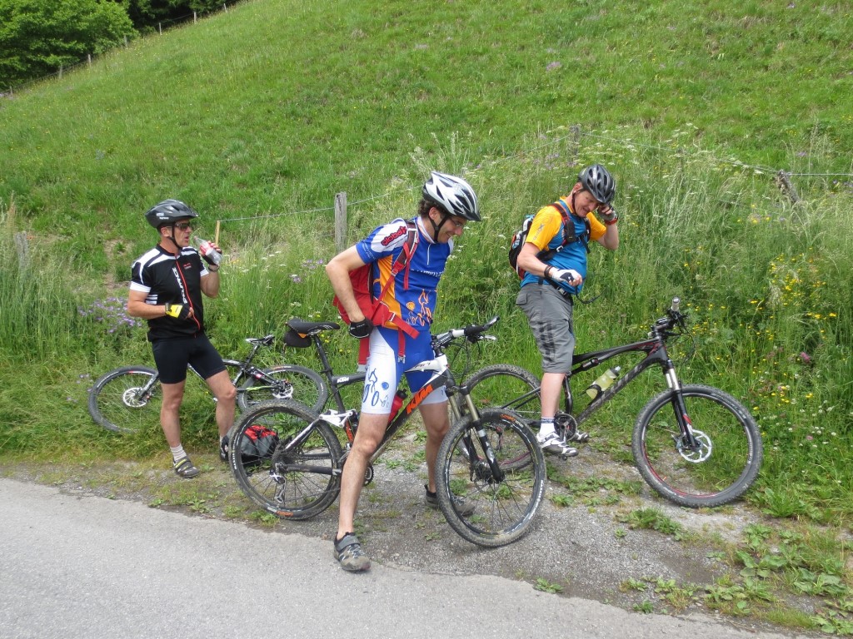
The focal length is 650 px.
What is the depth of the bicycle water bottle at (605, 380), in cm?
489.5
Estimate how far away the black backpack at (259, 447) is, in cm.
450.0
